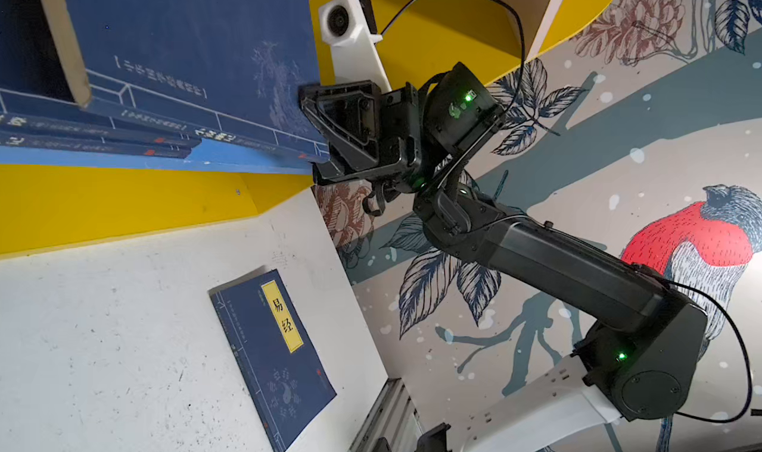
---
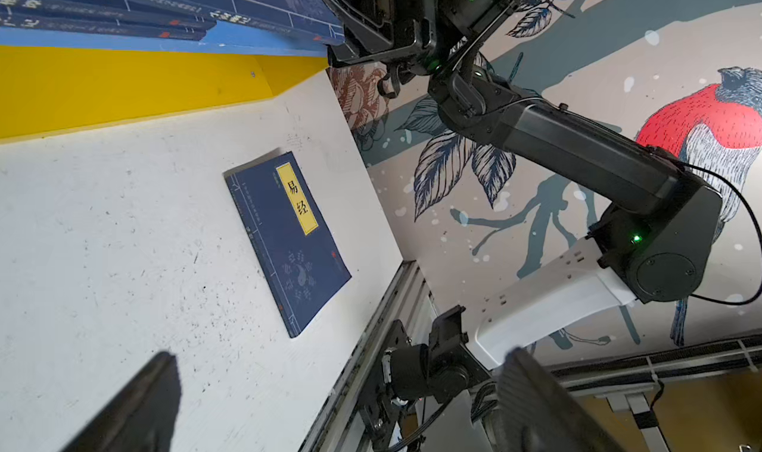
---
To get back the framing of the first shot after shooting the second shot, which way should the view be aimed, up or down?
up
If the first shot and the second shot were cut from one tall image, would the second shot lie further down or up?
down
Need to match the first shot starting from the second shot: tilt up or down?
up
